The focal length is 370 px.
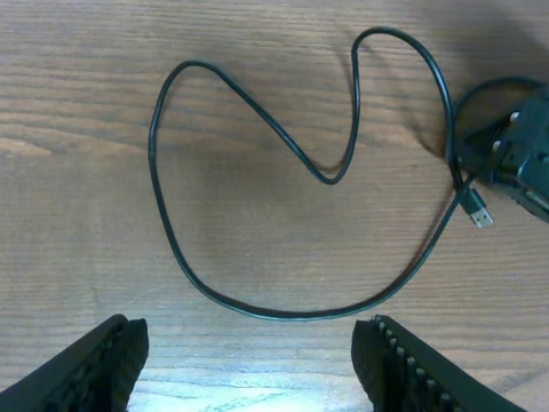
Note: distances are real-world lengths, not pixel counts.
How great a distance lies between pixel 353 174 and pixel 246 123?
3.78 inches

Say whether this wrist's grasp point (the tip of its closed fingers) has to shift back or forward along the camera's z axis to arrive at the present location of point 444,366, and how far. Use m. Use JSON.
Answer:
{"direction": "back", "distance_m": 0.025}

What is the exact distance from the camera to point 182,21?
313 millimetres

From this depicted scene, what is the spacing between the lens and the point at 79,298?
0.838 feet

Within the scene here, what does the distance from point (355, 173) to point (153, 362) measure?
0.207m

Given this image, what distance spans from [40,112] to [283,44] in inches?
8.12

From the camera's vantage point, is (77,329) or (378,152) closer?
(77,329)

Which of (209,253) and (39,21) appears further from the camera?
(39,21)

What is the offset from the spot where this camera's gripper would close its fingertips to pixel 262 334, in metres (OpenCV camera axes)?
(-0.002, 0.059, 0.173)

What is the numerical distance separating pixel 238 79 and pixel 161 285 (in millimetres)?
176

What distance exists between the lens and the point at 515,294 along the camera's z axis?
30.0cm

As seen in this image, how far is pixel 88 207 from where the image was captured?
0.884ft

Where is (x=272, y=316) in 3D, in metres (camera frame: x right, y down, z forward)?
(-0.002, 0.080, 0.271)

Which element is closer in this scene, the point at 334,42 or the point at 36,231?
the point at 36,231

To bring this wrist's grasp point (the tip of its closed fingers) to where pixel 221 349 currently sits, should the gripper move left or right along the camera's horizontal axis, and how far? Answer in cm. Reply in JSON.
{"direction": "left", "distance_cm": 3.1}

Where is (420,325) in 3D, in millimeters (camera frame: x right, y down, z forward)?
(109, 90, 284)

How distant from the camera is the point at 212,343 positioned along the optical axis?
0.261 m

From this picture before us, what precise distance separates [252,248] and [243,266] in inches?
0.57

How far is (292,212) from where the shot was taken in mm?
290

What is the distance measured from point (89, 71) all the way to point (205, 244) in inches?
6.70

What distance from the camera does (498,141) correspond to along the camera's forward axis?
0.837 feet

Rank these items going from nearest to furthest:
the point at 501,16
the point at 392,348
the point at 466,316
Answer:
the point at 392,348, the point at 466,316, the point at 501,16

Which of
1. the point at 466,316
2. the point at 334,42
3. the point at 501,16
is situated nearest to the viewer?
the point at 466,316

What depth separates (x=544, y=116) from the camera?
0.219 m

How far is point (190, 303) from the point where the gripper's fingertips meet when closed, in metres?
0.182

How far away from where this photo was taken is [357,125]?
1.022 feet

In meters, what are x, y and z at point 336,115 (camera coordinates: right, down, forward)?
(0.051, -0.076, 0.313)
